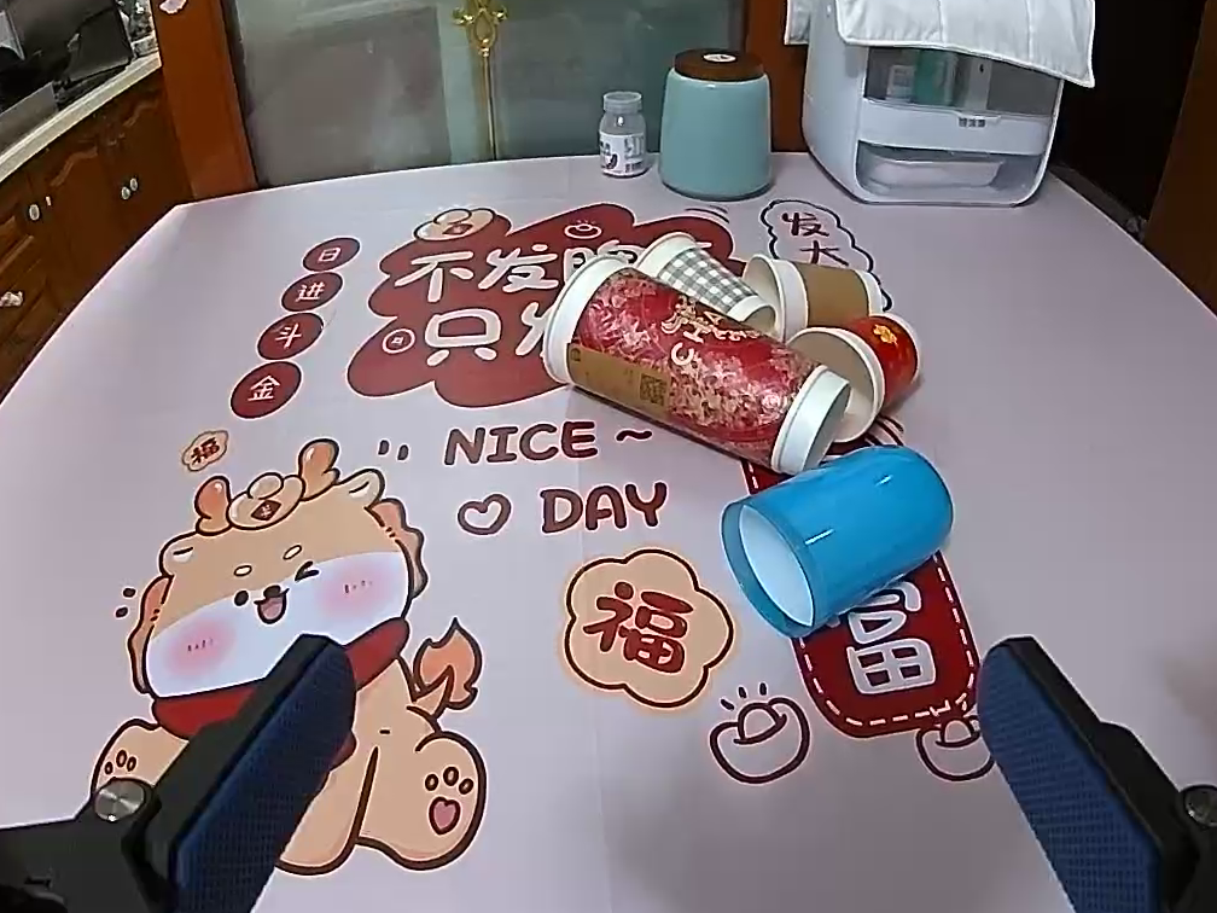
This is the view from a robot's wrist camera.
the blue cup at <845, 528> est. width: 7cm
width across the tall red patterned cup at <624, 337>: 7cm
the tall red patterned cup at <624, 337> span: 18cm
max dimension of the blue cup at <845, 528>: 12cm
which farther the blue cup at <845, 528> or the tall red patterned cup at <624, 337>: the tall red patterned cup
